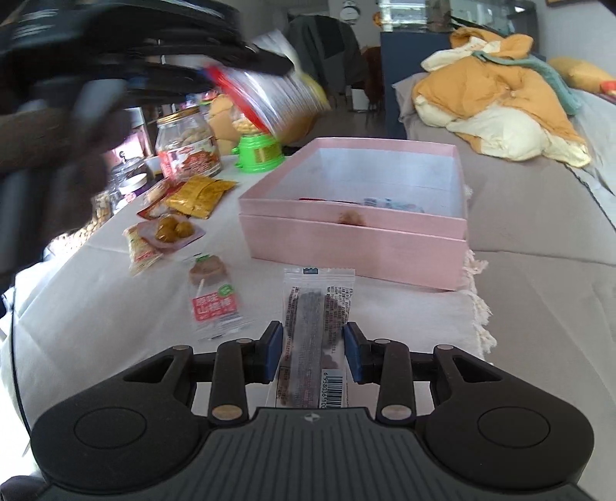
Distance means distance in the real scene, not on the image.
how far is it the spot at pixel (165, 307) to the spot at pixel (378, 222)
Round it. around 21 cm
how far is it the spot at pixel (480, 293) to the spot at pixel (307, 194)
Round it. around 26 cm
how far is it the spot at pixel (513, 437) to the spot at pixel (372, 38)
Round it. around 520 cm
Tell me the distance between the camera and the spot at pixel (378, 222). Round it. around 21 cm
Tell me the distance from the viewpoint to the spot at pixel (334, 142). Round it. around 38 cm
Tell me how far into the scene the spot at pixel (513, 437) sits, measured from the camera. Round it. around 4 cm
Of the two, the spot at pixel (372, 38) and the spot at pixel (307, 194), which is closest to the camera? the spot at pixel (307, 194)
